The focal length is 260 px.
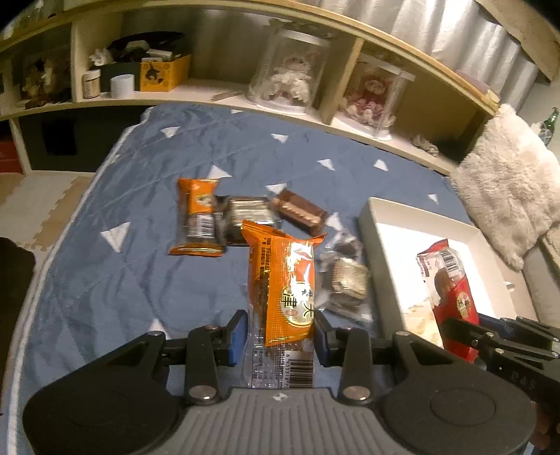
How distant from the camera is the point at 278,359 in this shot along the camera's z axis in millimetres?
127

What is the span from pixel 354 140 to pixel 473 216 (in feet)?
1.314

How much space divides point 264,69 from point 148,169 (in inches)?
15.02

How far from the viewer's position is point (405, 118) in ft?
2.559

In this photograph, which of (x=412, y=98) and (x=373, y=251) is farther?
(x=412, y=98)

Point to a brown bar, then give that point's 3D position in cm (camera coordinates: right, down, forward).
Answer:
(298, 212), at (2.7, -6.3, 38.1)

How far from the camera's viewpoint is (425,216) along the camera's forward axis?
43.7cm

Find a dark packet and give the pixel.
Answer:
(245, 217)

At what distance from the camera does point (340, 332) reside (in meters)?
0.105

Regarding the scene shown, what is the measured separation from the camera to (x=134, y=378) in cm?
6.0

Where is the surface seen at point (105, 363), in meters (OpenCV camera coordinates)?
(-0.056, 0.035, 0.065)

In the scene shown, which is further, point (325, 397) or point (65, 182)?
point (65, 182)

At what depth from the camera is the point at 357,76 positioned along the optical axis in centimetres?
57.2

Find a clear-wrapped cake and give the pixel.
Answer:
(347,280)

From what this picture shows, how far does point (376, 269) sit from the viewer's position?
0.356 meters

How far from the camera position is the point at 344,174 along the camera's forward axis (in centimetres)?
49.1

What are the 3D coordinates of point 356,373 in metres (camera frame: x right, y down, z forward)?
(0.023, 0.035, 0.069)

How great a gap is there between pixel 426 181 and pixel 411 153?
11.8cm

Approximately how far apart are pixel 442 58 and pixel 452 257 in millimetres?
931

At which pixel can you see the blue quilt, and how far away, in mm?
(140, 280), 258 mm

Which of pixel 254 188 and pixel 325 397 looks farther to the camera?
pixel 254 188
